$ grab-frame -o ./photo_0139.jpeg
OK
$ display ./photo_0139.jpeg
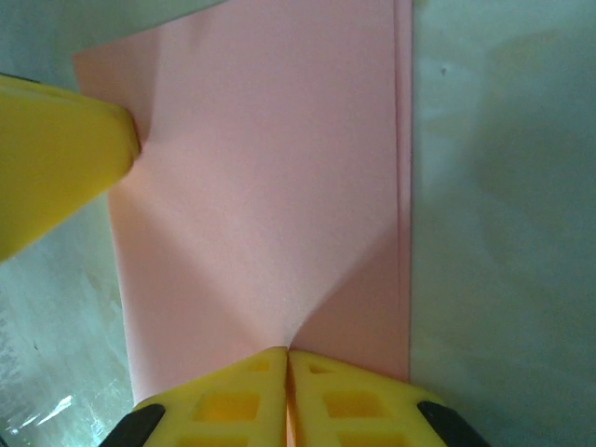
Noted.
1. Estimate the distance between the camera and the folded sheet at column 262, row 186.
The depth is 3.2 inches.
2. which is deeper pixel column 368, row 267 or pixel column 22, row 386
Pixel column 22, row 386 is further away.
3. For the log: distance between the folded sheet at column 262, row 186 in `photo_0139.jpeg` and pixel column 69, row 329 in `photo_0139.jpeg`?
5.9 inches
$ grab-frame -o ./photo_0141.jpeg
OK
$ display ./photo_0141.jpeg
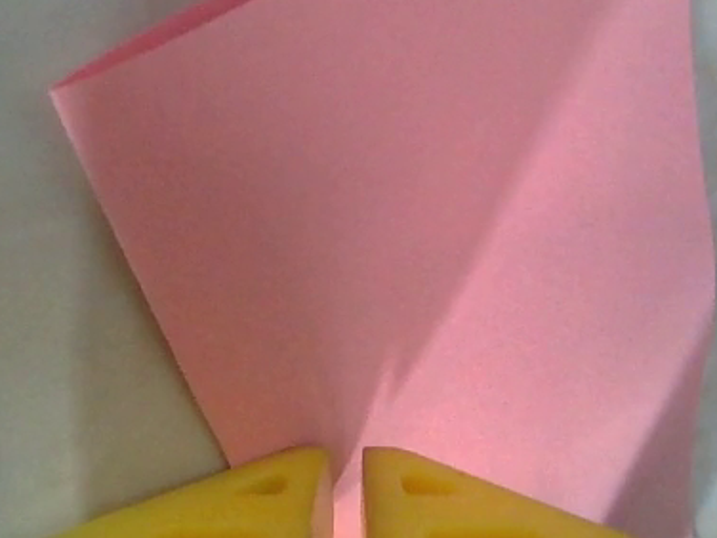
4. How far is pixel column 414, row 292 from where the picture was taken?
Its depth is about 3.9 inches.
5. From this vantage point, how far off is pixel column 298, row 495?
That's 3.1 inches.
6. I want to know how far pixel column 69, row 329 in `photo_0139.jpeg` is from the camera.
That's 6.8 inches.
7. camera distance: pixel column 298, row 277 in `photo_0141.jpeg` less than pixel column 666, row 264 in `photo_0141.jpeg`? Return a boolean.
True
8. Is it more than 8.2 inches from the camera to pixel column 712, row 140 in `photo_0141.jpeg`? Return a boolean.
False
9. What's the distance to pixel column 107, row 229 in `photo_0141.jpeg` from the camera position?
Looks like 2.6 inches.
